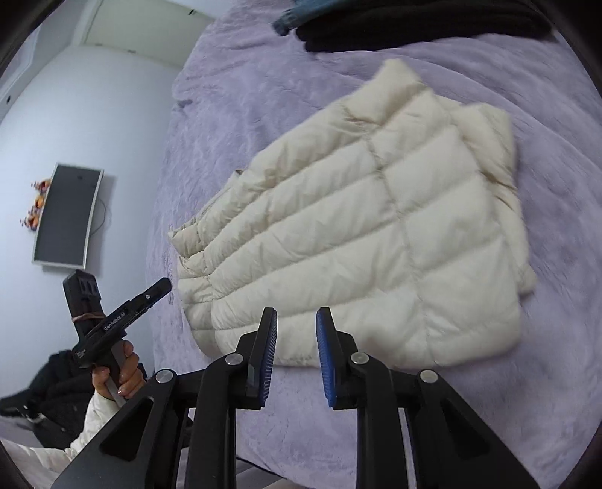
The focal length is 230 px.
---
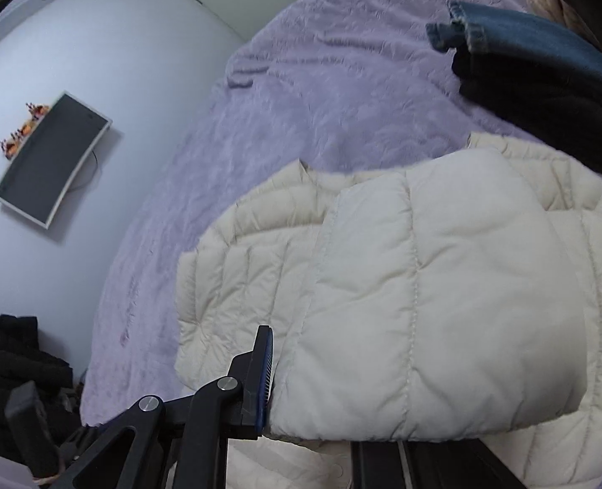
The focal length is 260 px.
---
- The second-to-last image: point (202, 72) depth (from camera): 604 mm.
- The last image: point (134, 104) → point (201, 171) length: 1312 mm.
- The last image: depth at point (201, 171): 510 mm.
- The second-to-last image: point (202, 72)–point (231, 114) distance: 444 mm.
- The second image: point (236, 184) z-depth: 379 mm.
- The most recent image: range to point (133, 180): 1238 mm.
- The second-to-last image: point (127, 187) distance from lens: 1279 mm.
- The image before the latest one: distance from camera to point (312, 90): 266 mm.
